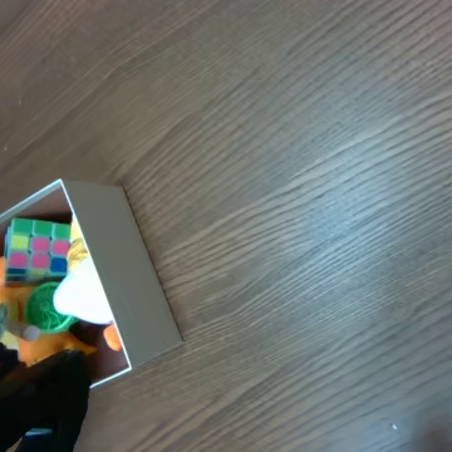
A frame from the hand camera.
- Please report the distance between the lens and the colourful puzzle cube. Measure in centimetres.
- Maybe 42.4 cm.
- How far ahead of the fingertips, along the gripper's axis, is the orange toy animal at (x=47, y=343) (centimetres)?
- Roughly 26.8 cm.
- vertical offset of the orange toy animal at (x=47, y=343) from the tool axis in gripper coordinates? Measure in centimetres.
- Move 22.5 cm down.
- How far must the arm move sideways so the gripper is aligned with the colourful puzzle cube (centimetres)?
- That's 25.1 cm to the left.
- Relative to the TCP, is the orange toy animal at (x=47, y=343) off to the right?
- no
